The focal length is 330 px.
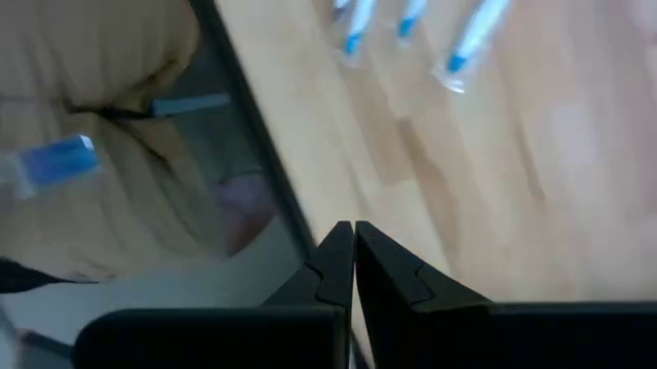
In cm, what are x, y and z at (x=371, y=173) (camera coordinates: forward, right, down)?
(29.9, 4.0, -0.7)

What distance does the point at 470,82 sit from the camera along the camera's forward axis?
0.265m

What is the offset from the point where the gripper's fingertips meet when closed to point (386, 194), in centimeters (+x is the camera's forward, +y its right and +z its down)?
(19.3, 4.4, -0.7)

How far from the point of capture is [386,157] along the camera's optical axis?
11.50 inches

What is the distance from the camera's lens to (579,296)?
0.958 feet

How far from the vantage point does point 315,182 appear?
0.307 metres

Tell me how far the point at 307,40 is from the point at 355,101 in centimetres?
6.5

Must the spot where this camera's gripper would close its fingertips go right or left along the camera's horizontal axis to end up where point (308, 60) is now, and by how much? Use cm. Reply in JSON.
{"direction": "left", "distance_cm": 2.6}

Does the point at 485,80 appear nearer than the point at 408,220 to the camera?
Yes

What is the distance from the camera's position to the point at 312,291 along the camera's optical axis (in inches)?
2.48

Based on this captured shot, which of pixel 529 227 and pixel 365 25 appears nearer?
pixel 365 25

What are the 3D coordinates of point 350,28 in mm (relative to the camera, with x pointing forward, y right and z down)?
(261, 19, -120)

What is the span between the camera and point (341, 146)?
0.296m

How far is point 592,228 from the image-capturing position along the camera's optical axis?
0.286m

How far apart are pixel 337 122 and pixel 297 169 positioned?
55mm

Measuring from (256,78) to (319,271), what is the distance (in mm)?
246

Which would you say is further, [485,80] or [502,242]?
[502,242]

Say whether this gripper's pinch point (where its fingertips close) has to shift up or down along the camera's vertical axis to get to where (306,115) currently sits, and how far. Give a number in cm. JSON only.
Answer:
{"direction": "up", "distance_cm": 7.6}

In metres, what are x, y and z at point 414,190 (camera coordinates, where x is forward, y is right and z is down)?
(0.296, 0.077, 0.008)

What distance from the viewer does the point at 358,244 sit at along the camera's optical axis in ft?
0.297

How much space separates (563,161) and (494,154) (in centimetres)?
5.6

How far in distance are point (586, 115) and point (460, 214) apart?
0.123 metres

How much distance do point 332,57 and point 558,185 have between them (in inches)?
8.58

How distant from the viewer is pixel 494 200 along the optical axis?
287mm

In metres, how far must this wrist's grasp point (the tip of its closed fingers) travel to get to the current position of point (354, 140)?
0.192
